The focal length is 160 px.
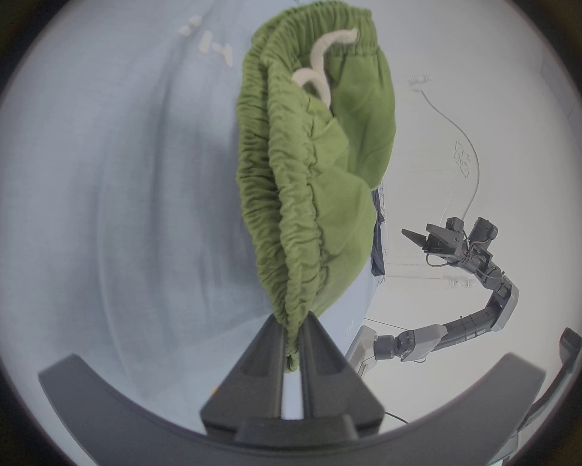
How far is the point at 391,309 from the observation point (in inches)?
22.62

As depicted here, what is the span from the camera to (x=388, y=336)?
402 millimetres

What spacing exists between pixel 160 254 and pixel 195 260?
0.059 feet

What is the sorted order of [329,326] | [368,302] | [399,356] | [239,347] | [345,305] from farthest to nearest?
1. [368,302]
2. [399,356]
3. [345,305]
4. [329,326]
5. [239,347]

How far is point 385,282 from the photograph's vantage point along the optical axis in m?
0.80

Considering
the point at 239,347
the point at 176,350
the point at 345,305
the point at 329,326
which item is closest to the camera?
the point at 176,350

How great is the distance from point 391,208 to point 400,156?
0.33m

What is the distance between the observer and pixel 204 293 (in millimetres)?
72

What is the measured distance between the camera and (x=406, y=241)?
76.6 centimetres

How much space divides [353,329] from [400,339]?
0.657 feet

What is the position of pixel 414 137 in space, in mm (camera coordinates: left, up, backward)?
(-760, 587, -717)

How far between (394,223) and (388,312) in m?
0.50

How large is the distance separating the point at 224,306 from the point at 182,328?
27 millimetres

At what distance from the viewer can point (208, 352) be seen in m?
0.07

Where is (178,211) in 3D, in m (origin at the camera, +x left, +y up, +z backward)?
(0.051, 0.010, -0.062)

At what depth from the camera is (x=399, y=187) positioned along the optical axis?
0.79m

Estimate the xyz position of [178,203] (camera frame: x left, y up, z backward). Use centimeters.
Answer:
(5.1, 1.3, -6.1)

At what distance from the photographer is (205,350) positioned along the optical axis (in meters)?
0.07

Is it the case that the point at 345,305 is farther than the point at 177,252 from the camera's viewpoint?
Yes

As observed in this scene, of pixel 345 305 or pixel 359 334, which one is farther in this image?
pixel 359 334

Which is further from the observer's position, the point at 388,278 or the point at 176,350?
the point at 388,278

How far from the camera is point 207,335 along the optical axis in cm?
6.9
